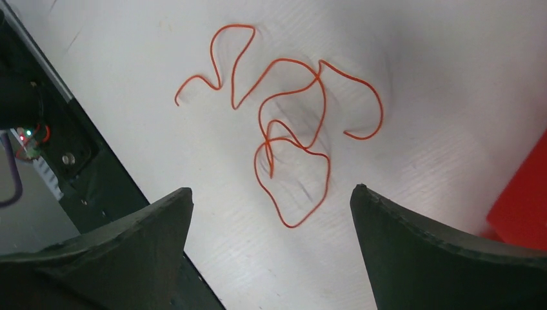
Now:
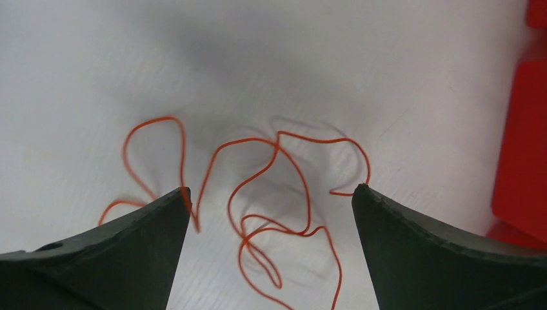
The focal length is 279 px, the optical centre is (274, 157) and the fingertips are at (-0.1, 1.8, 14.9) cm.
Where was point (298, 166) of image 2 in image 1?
[326, 100]
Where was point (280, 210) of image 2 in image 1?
[300, 129]
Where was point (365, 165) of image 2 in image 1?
[378, 120]
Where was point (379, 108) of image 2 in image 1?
[414, 75]
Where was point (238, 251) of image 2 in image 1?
[258, 147]
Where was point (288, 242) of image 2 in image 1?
[297, 158]
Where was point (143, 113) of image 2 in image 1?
[235, 17]
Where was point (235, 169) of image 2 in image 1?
[279, 81]
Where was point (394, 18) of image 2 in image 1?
out of view
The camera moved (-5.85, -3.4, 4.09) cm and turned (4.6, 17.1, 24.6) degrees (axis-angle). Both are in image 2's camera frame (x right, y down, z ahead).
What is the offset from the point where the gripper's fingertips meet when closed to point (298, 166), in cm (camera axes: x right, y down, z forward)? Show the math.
Same point in image 1: (326, 100)
Lens distortion: small
Without the rotation = (326, 100) rotated by (-4.6, -17.1, -24.6) degrees = (221, 124)
Shift in x = 221 - 298 = -77 px
Pixels from centre = 221 - 274 = -53 px
Depth = (focal length * move right - pixels from centre * move ahead) / shift = (279 * (-5.85) - (-53) * 4.09) / (-77) = (-1632.15 - (-216.77)) / (-77) = -1415.38 / (-77) = 18.4 cm
Right of the camera = (x - centre x) * depth / focal length = (298 - 274) * 18.4 / 279 = 1.6 cm
Down from the camera = (y - centre y) * depth / focal length = (166 - 157) * 18.4 / 279 = 0.6 cm
From the fingertips = (right, down, depth) - fingertips = (1.6, 0.6, 18.4) - (-0.1, 1.8, 14.9) = (1.7, -1.2, 3.5) cm
Between the fingers? no
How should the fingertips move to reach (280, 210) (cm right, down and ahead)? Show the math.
Same point in image 1: (300, 129)
Lens distortion: small
Without the rotation = (300, 129) rotated by (-4.6, -17.1, -24.6) degrees = (209, 160)
Shift in x = 209 - 280 = -71 px
Pixels from centre = 209 - 274 = -65 px
Depth = (focal length * move right - pixels from centre * move ahead) / shift = (279 * (-5.85) - (-65) * 4.09) / (-71) = (-1632.15 - (-265.85)) / (-71) = -1366.3 / (-71) = 19.2 cm
Right of the camera = (x - centre x) * depth / focal length = (280 - 274) * 19.2 / 279 = 0.4 cm
Down from the camera = (y - centre y) * depth / focal length = (210 - 157) * 19.2 / 279 = 3.6 cm
From the fingertips = (right, down, depth) - fingertips = (0.4, 3.6, 19.2) - (-0.1, 1.8, 14.9) = (0.5, 1.8, 4.3) cm
Between the fingers? no
